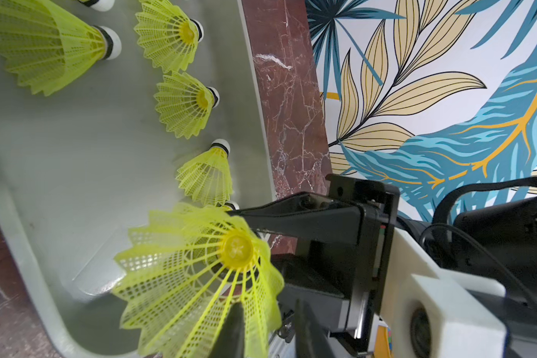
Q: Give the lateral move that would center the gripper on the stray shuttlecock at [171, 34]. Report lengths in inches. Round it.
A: Left 4in.
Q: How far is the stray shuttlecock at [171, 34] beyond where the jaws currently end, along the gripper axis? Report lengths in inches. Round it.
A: 11in.
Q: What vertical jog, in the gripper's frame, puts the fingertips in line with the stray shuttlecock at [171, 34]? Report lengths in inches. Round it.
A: Up 3in.
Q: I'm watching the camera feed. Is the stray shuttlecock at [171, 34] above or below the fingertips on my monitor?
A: Above.
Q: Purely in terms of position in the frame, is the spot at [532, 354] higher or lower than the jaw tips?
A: Lower.
